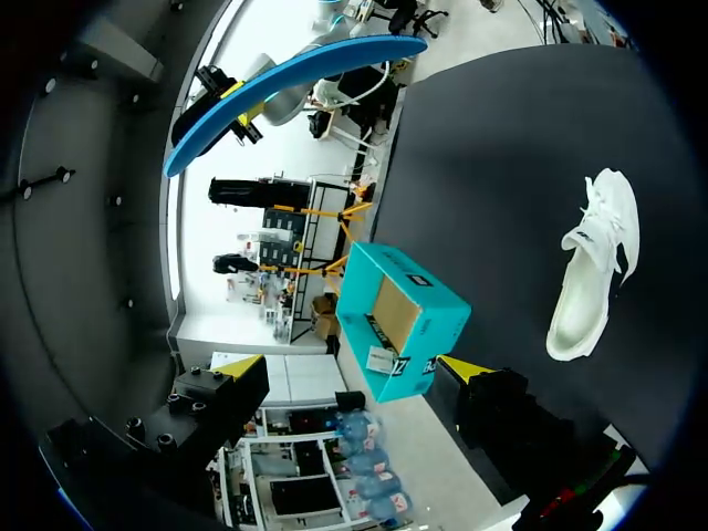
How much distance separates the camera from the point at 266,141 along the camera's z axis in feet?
8.385

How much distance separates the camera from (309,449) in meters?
1.986

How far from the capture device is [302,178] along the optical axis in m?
2.924

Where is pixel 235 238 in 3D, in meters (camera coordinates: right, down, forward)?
(-1.644, -0.466, 2.988)

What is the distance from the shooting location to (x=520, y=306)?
35.4 cm

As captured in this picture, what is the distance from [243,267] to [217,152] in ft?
5.331

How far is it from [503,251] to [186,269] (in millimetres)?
3795

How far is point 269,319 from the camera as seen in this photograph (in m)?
3.505

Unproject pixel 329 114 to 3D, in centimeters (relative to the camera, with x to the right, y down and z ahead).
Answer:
(-25.4, -176.7, 219.6)

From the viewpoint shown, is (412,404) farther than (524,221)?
Yes

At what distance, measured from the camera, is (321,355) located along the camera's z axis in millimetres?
3403

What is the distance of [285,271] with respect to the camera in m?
2.965

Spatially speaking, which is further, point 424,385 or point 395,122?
point 395,122

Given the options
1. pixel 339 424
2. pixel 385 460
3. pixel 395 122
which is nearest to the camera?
pixel 395 122

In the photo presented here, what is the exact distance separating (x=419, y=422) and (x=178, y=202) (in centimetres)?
374.8

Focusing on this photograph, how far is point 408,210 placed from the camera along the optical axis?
0.737 m

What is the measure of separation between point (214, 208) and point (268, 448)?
336.0 cm

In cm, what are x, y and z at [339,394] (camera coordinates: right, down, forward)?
(-14.7, 143.8, 246.7)

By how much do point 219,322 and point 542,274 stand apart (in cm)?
393.7

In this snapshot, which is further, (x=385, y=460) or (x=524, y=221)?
(x=385, y=460)

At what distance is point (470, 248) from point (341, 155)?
293.7 cm

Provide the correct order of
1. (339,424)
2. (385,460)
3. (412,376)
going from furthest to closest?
(339,424), (385,460), (412,376)

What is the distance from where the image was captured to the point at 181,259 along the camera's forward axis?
284.6cm
